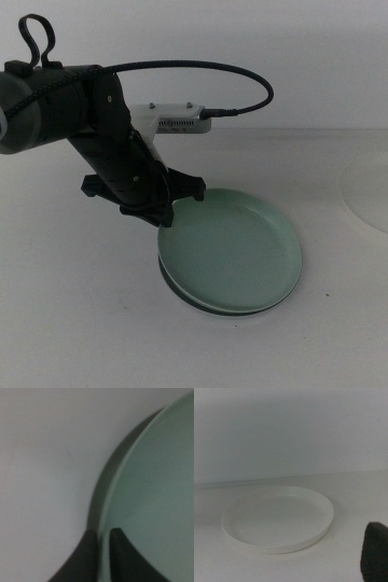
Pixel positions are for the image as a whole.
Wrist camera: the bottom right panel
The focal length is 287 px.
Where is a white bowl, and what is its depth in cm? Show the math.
Position in the image: (278, 518)
Edge pixels: (221, 520), (332, 520)
Size in pixels = 332 - 221 = 111 px
Actual size: about 17.8 cm
Distance = focal length * actual size / size in pixels = 287 * 17.8 / 111 = 46.0 cm
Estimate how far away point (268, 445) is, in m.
0.624
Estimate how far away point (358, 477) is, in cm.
60.8
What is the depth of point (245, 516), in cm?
50.6
